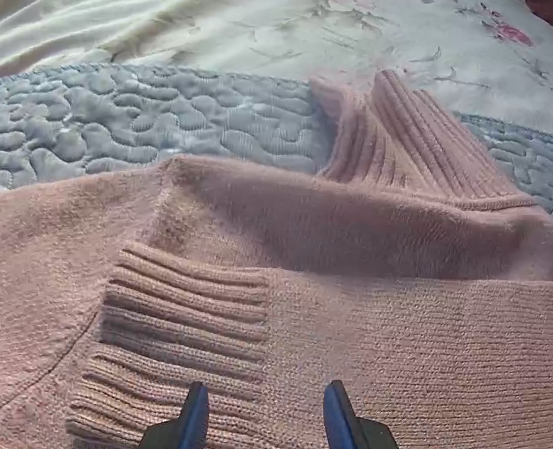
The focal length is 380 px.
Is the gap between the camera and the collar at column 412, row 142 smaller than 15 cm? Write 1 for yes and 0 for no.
0

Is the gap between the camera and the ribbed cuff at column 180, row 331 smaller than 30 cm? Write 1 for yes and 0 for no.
1

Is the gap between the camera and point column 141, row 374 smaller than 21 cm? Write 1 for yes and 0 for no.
1

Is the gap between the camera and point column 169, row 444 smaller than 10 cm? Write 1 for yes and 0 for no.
1

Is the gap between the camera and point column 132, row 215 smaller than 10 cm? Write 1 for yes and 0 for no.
0

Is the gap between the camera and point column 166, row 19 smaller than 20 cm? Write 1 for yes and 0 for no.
0

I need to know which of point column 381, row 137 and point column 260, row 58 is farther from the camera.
point column 260, row 58

